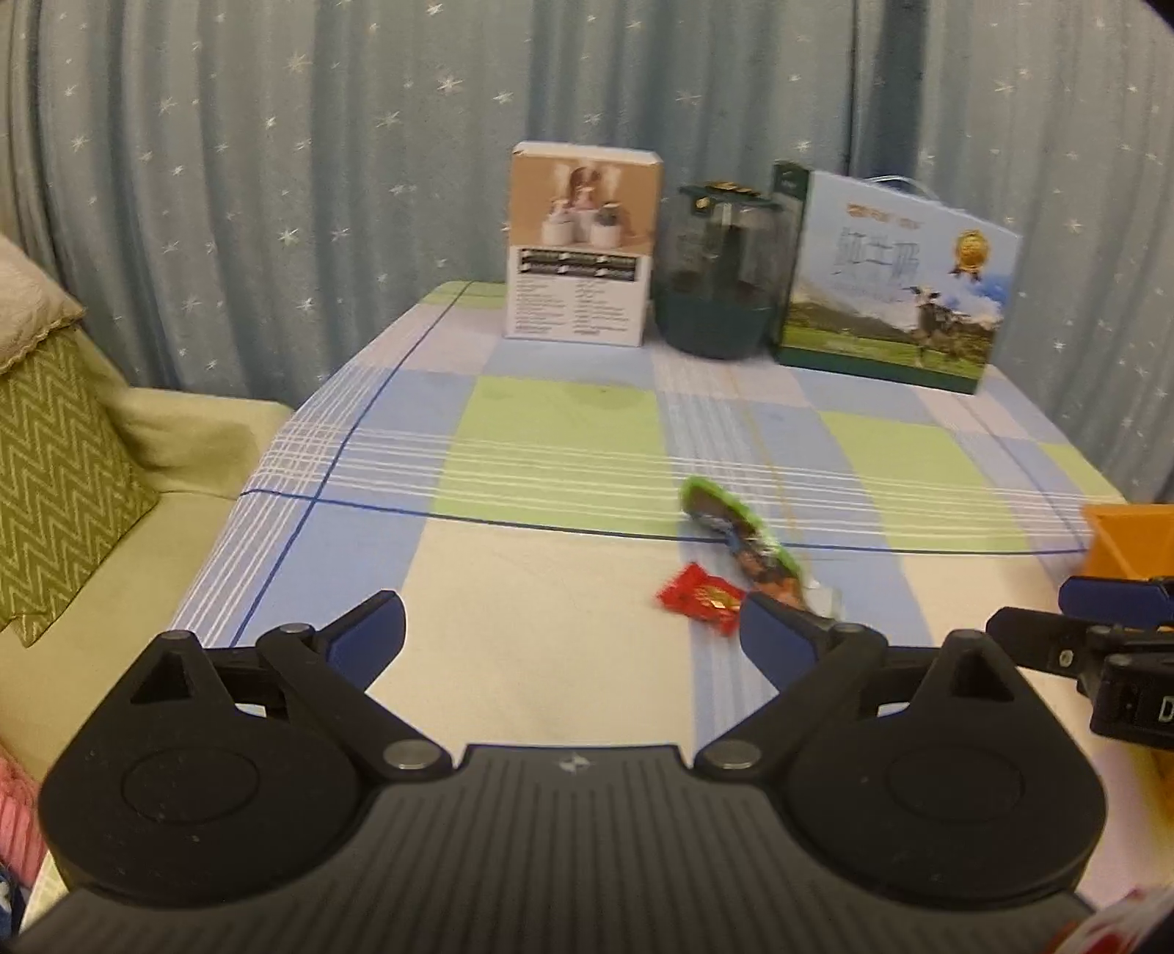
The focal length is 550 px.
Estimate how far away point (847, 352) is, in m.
0.511
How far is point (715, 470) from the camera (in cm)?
37.0
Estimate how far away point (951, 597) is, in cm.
27.7
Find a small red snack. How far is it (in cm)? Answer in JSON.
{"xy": [695, 594], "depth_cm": 26.6}
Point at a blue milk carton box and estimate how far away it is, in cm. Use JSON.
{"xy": [899, 286], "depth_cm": 46.7}
